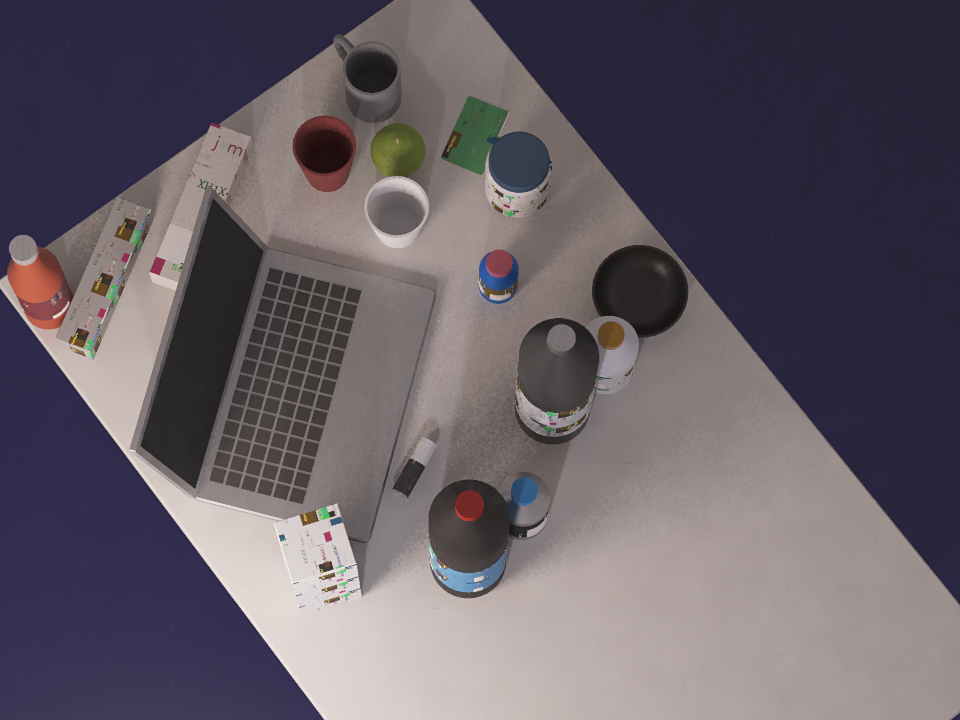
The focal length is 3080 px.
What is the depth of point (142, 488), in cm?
448.8
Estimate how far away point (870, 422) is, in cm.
452.3
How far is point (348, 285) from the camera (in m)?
3.603
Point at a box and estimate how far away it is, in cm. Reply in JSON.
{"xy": [209, 172], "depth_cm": 360.7}
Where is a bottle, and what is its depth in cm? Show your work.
Pixel: (38, 283)
Opposite edges: (15, 293), (61, 270)
Apparent size = sqrt((61 - 15)^2 + (293 - 270)^2) = 51 px
Actual size ≈ 5.8 cm
Distance = focal length * actual size / apparent size = 3080 * 5.8 / 51 = 350.3 cm
